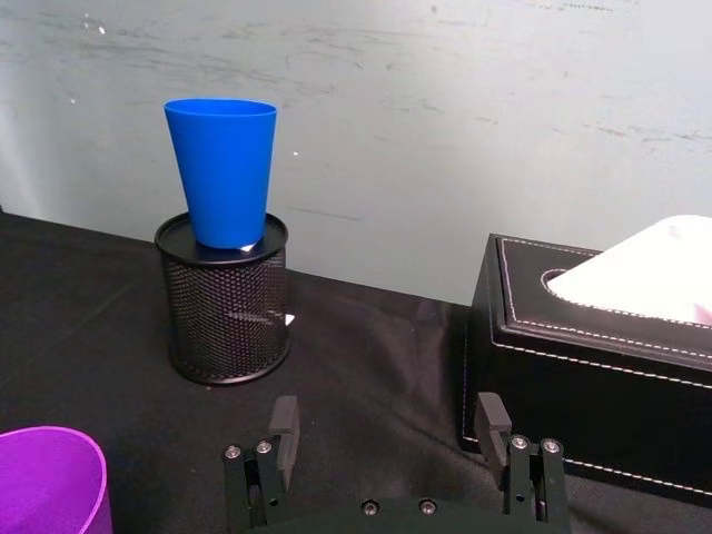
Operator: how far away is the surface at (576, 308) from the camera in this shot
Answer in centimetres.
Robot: 24.8 cm.
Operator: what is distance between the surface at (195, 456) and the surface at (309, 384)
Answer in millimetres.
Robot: 87 mm.
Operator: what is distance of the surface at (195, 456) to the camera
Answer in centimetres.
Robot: 24.9 cm.
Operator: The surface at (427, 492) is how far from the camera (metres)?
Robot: 0.242 m.
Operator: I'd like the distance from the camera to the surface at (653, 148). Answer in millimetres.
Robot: 540 mm.
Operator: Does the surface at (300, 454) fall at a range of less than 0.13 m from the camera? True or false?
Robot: False.
